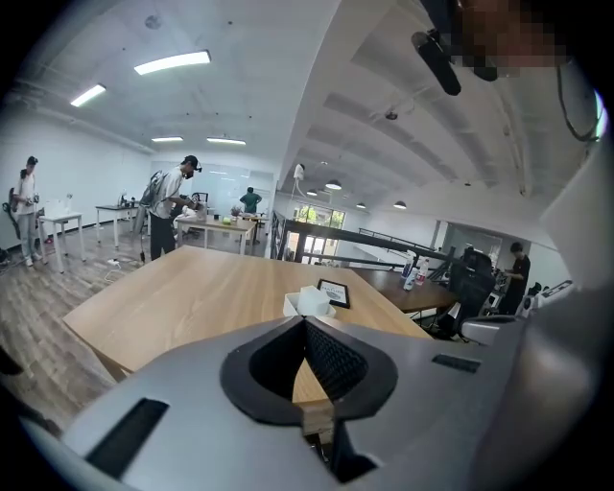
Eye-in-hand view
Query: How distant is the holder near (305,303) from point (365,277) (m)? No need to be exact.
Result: 0.7
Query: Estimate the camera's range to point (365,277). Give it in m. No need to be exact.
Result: 1.0
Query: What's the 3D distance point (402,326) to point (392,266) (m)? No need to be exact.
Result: 1.0
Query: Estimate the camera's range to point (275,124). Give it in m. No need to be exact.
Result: 3.5
